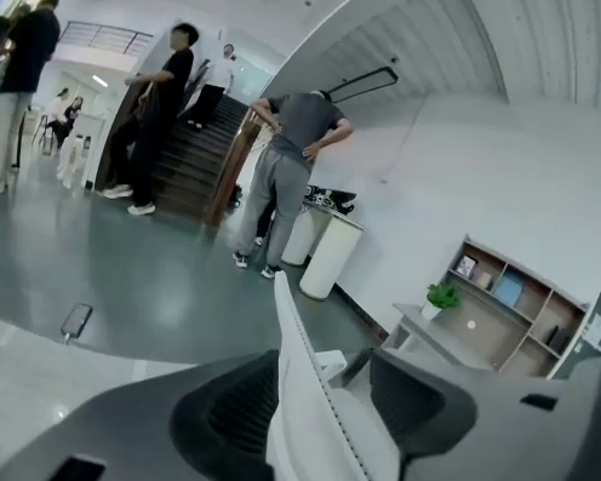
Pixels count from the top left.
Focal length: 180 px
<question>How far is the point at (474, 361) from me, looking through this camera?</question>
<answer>0.52 m</answer>
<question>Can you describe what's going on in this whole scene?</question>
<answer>This is an indoor space with a shiny floor, a dark staircase and pale walls, where several people are standing, sitting or on the stairs. A person in grey stands with hands on their lower back near white cylindrical stands, and a shelf unit with a green plant is on the right. In the foreground, dark gripper jaws hold a white object.</answer>
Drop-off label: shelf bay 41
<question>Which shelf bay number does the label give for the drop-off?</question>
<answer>The label gives shelf bay 41.</answer>
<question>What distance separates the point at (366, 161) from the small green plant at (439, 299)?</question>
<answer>1.73 m</answer>
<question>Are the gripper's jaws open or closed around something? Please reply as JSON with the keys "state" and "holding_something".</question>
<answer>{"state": "closed", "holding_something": true}</answer>
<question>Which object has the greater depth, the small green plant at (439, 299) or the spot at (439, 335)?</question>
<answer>The small green plant</answer>
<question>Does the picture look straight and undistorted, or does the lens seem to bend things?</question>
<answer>The lens bends things noticeably, giving the picture a wide-angle, tilted look.</answer>
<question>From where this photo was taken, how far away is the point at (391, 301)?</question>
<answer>1.28 m</answer>
